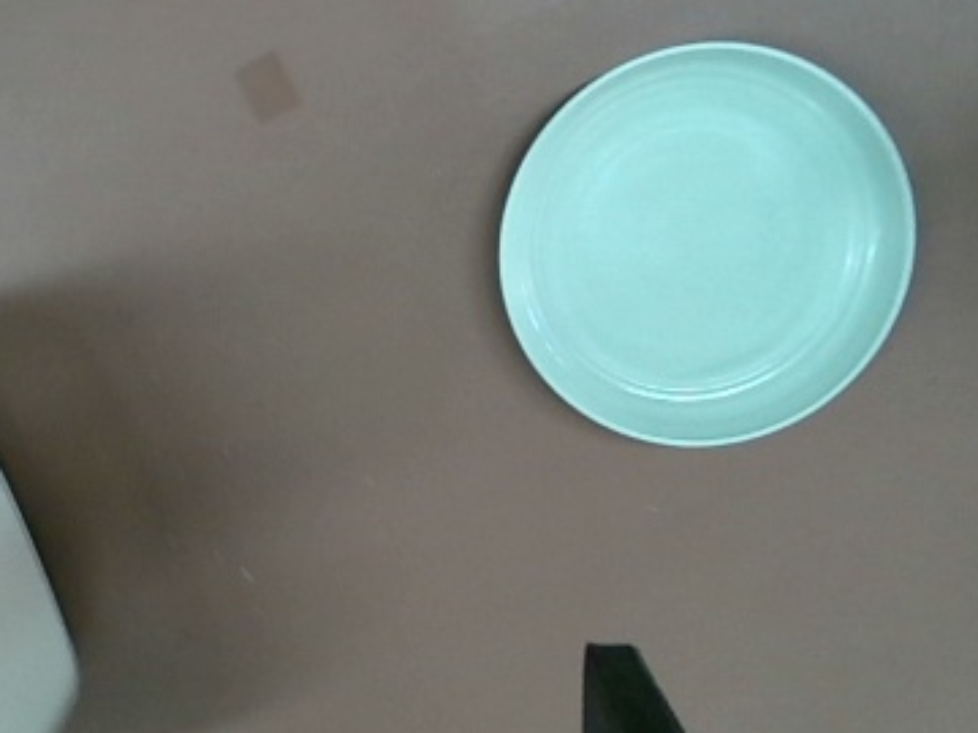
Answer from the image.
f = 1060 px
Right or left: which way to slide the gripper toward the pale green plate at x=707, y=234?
Right
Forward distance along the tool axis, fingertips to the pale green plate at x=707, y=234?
14.4 in
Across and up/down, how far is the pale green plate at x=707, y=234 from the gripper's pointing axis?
Right 7.5 in / up 2.0 in
